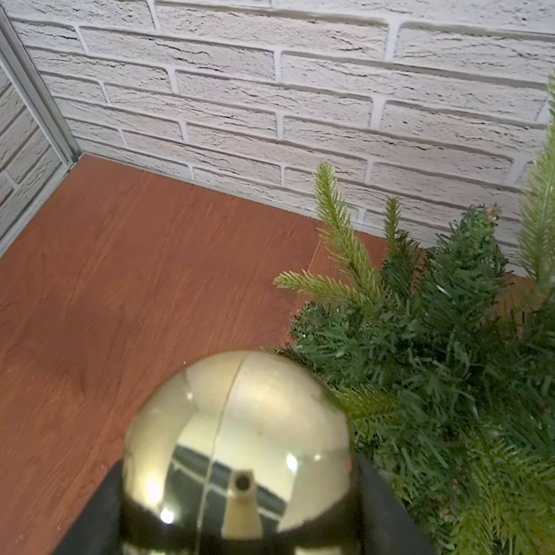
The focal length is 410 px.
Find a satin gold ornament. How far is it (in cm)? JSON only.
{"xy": [242, 525], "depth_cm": 6.9}
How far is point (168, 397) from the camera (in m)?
0.083
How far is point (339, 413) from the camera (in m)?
0.086
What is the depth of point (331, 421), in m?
0.083
